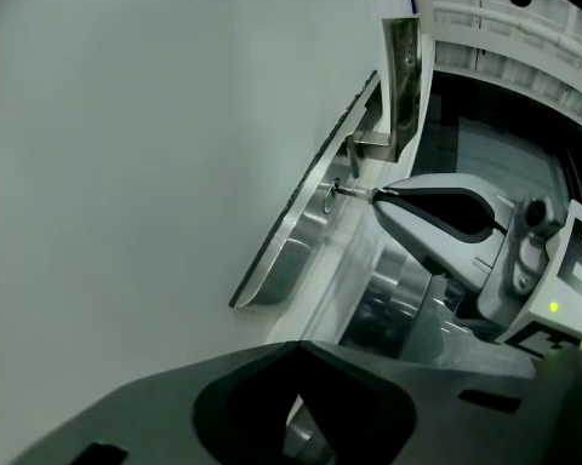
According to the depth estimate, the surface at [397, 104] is 129 mm from the camera.
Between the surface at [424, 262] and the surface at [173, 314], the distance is 176 mm.
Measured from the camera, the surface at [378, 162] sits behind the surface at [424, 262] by 117 mm.
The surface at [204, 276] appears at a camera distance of 103 mm.
